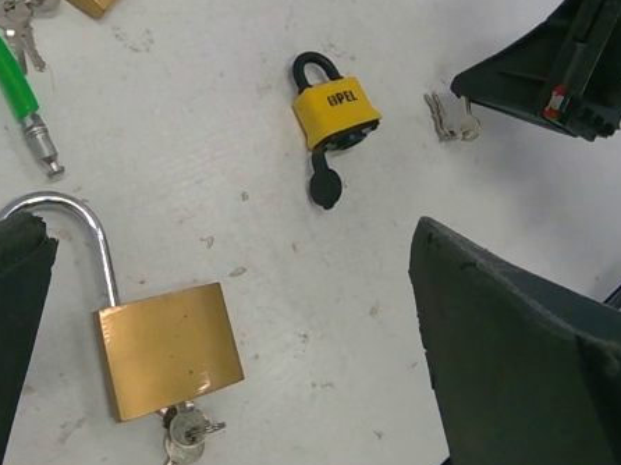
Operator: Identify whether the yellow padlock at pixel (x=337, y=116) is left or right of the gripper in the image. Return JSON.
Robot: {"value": "right"}
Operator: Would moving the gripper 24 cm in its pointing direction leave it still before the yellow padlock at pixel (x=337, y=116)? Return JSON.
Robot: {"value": false}
